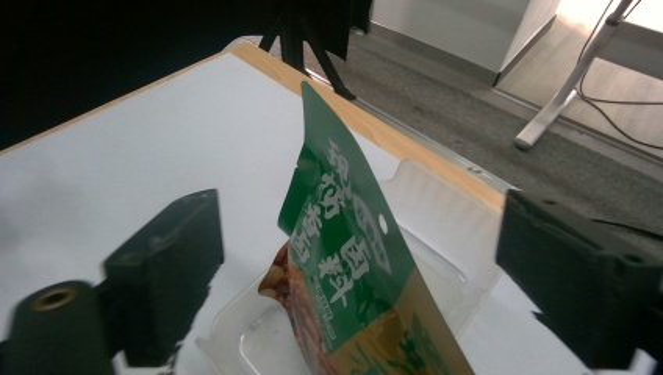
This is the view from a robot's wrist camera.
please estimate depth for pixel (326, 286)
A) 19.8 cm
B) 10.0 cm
A
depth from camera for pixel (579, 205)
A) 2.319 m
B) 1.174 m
B
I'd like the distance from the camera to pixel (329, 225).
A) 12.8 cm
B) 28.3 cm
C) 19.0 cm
C
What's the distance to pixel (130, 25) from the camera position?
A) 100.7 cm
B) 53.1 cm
A
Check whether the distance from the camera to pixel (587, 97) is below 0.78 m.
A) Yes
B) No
B
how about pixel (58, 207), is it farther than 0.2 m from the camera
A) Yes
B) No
A
